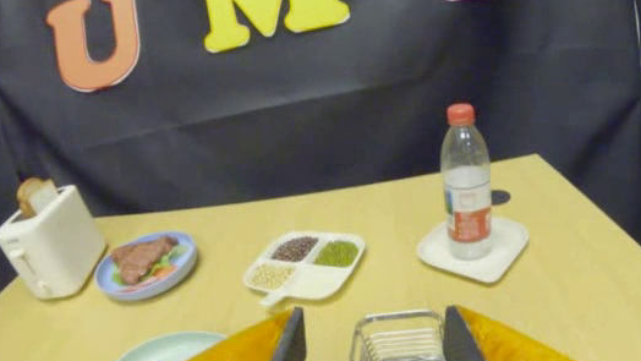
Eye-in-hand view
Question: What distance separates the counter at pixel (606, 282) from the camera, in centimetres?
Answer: 36.1 cm.

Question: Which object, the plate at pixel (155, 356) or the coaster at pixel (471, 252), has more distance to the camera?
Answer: The coaster.

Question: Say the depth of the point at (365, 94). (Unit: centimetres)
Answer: 86.6 cm.

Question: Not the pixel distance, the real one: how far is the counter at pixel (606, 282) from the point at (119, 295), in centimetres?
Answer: 67.5 cm.

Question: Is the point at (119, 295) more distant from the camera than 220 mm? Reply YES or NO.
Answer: YES.

